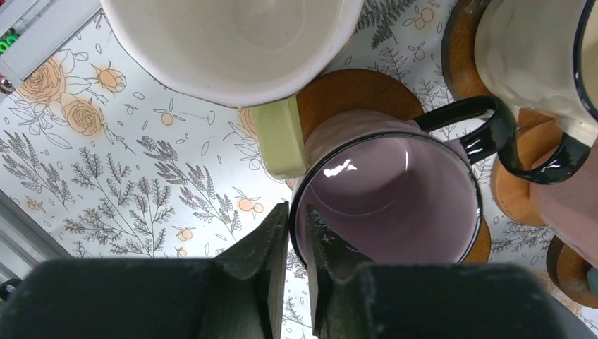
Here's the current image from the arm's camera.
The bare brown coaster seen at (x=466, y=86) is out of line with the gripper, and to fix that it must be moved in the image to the left.
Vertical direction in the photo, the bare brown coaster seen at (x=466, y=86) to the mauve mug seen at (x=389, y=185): down.
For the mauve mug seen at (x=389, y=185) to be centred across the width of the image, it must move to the left.
